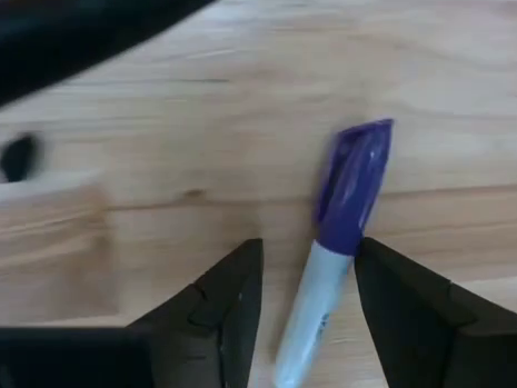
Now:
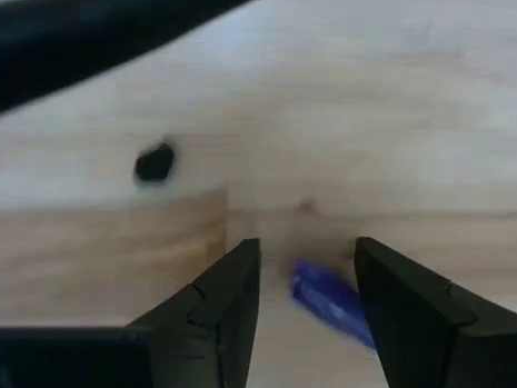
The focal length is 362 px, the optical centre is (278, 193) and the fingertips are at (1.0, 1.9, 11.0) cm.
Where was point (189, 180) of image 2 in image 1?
[59, 172]
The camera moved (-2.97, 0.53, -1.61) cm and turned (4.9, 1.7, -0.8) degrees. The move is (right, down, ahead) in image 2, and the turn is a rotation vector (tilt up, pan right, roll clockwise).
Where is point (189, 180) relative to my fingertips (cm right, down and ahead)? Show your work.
In image 1: (59, 172)
Lens distortion: small
Corrected for the turn = (59, 172) rotated by (-4.9, -1.7, 0.8) degrees = (45, 200)
Disparity in x = 45 - 189 = -144 px
Pixels from centre = 45 - 278 = -233 px
Depth = (focal length * move right - pixels from centre * move ahead) / disparity = (362 * (-2.97) - (-233) * (-1.61)) / (-144) = (-1075.14 - 375.13) / (-144) = -1450.27 / (-144) = 10.1 cm
Right of the camera = (x - centre x) * depth / focal length = (189 - 278) * 10.1 / 362 = -2.5 cm
Down from the camera = (y - centre y) * depth / focal length = (180 - 193) * 10.1 / 362 = -0.4 cm
Offset = (right, down, depth) - fingertips = (-2.5, -0.4, 10.1) - (1.0, 1.9, 11.0) = (-3.5, -2.3, -0.9) cm
Is that point where the fingertips would close? no
